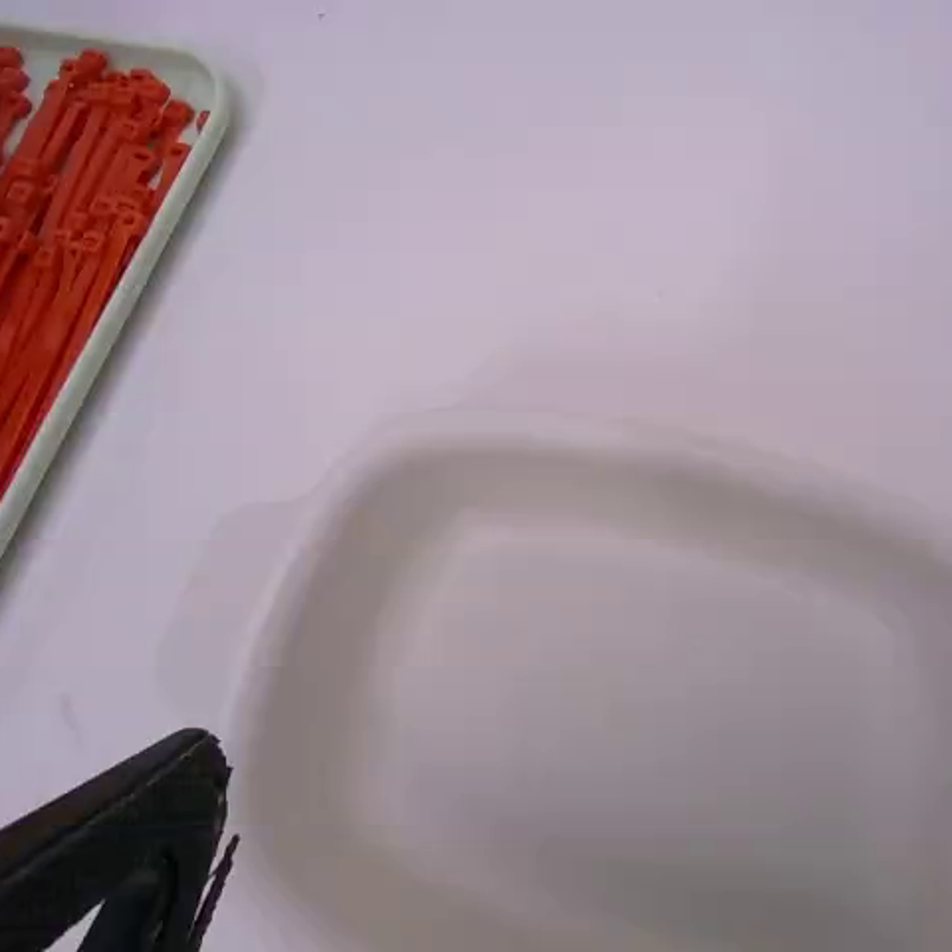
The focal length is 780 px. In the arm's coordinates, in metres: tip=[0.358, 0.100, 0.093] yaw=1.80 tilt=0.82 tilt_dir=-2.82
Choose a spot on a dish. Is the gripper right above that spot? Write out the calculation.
Dish: pixel (631, 677)
Where the gripper would land: (649, 776)
Gap right in the picture: about -0.004 m
Gap up in the picture: about 0.026 m
Picture right, in the arm's axes = (cos(yaw), sin(yaw)) = (cos(1.80), sin(1.80)) = (-0.227, 0.974)
Picture up, in the arm's axes = (-sin(yaw), cos(yaw)) = (-0.974, -0.227)
Move = gap right * picture right + gap up * picture up = -0.004 * (-0.227, 0.974) + 0.026 * (-0.974, -0.227) = (-0.024, -0.010) m
New position = tip + move = (0.358, 0.100) + (-0.024, -0.010) = (0.334, 0.090) m
Length of the move = sqrt((-0.024)^2 + (-0.010)^2) = 0.026 m
Lined up (within 0.02 m)? 0.026 >= 0.02, so no
